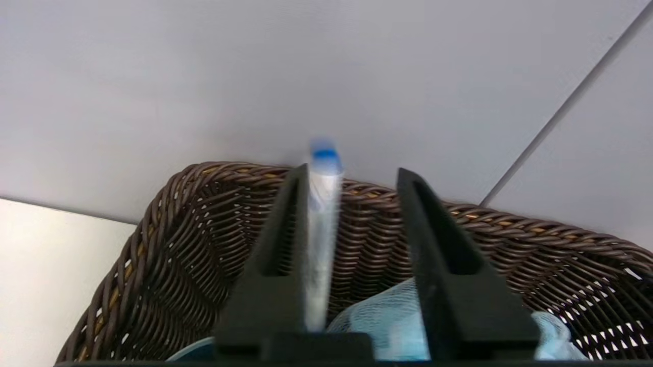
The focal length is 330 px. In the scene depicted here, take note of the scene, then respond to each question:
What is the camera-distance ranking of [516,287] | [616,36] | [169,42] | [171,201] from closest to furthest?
1. [616,36]
2. [169,42]
3. [171,201]
4. [516,287]

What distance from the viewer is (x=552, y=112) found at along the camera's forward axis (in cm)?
15.3

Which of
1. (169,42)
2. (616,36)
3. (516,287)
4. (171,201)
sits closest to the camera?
(616,36)

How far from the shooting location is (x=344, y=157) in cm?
19.4

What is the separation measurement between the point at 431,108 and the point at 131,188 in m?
0.222

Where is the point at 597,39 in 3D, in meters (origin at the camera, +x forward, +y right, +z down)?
(0.126, 0.105, -0.057)

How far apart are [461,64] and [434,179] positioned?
75mm

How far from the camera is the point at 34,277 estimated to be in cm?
24.4

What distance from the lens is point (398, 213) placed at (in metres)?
0.201

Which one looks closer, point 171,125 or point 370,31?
point 370,31

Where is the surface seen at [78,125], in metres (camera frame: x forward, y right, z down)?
(0.202, -0.154, -0.038)

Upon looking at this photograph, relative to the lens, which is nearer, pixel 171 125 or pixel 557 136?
pixel 557 136

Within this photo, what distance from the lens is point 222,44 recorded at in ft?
0.489

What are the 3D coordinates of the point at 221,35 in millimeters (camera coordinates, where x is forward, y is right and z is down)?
(146, -47, -67)

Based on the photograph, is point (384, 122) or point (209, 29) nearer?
point (209, 29)

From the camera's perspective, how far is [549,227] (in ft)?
0.669

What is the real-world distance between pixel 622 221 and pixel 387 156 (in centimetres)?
15.4

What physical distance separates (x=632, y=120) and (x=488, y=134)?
0.199 feet

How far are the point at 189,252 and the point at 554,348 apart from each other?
0.195 metres

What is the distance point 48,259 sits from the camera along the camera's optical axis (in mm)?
254

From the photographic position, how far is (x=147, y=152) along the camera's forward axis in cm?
21.4

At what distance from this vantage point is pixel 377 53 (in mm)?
143

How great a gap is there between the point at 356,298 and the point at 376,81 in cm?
17.8
